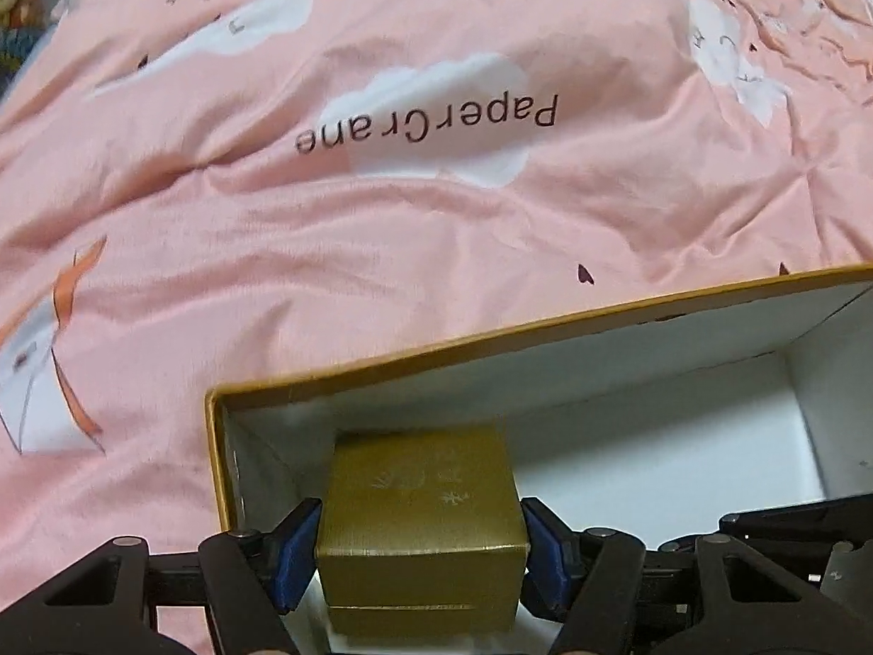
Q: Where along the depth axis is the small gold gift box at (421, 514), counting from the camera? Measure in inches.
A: 5.3
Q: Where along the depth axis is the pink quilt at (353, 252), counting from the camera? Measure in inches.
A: 11.0
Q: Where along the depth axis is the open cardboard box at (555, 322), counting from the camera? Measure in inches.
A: 5.9
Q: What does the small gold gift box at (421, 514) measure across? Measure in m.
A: 0.053
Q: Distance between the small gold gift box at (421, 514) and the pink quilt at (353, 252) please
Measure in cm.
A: 18.3
